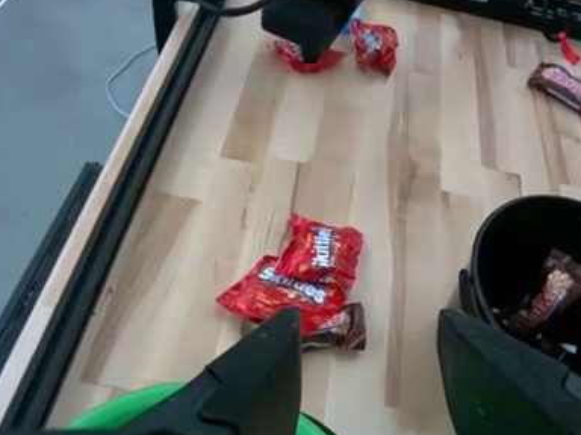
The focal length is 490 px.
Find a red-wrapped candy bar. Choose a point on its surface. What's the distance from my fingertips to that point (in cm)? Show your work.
Where the fingertips would meet: pixel (373, 328), depth ≈ 11.0 cm
Red-wrapped candy bar: pixel (265, 292), depth ≈ 38.5 cm
Forward = object depth - fingertip depth = 38.5 - 11.0 = 27.5 cm
Right of the fingertips ≈ -5.9 cm
Down from the fingertips ≈ 1.9 cm
Total distance = √(forward² + right² + down²) = √(27.5² + (-5.9)² + 1.9²) = 28.2 cm
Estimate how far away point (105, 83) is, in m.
1.620
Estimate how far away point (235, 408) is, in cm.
6.2
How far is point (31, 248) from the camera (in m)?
1.278
